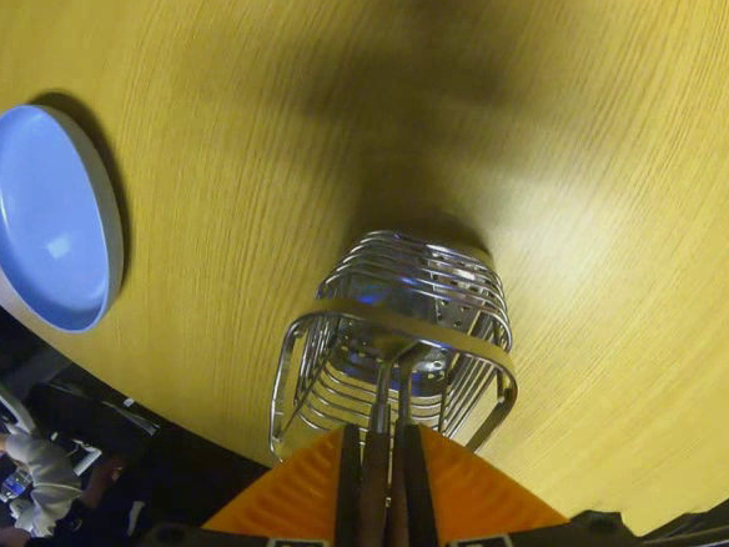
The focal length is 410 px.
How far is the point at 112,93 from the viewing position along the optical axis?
218mm

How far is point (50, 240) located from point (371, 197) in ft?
1.00

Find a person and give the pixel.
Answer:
(40,491)

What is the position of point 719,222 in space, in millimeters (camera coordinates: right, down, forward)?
(186, -31, 153)

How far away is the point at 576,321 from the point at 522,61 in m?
0.16

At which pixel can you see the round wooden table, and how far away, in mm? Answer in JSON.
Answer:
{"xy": [634, 182], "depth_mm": 162}

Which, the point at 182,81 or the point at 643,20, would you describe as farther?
the point at 182,81

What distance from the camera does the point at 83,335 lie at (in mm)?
352

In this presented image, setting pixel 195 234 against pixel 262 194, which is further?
pixel 195 234

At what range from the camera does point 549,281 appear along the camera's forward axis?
0.651 feet

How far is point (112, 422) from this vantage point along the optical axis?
3.263 feet

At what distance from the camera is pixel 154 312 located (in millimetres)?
296

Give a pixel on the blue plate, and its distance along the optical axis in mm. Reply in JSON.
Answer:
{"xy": [48, 216], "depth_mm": 282}

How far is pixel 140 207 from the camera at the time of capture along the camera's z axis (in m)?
0.25

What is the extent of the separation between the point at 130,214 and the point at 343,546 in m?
0.28

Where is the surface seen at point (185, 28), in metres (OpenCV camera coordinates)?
(-0.110, -0.170, 0.187)

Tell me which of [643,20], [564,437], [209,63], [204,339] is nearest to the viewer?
[643,20]

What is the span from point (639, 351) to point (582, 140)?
14.4 cm

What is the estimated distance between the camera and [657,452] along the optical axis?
9.07 inches

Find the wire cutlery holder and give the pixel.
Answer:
[392,329]

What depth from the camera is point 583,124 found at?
0.521 ft
